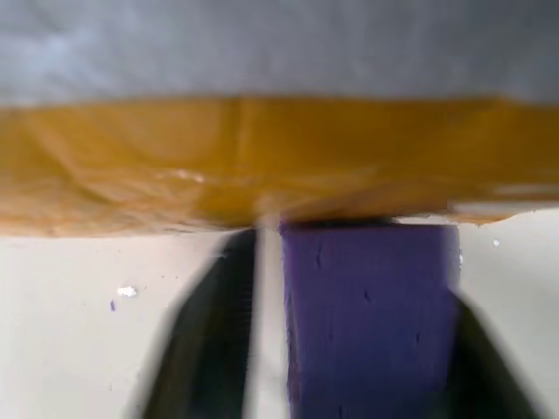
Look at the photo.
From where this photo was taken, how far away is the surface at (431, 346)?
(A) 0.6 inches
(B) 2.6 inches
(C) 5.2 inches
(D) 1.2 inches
B

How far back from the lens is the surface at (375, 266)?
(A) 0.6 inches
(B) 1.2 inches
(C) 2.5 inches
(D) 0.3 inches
C

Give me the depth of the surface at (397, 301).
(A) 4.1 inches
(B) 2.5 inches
B

